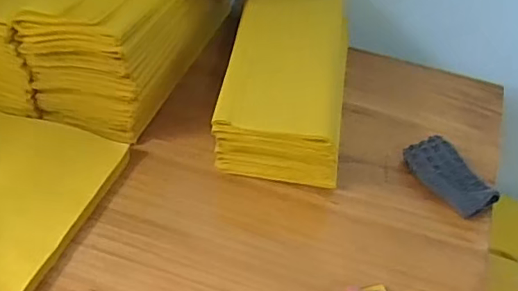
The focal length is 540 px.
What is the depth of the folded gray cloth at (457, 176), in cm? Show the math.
Endpoints: (415, 143), (485, 212)
True size ≈ 10.7 cm
Size in the image = √((485 − 415)² + (212 − 143)²) = 98 px
Distance from the camera = focal length × true size ÷ size in the image = 540 × 10.7 ÷ 98 = 59.0 cm
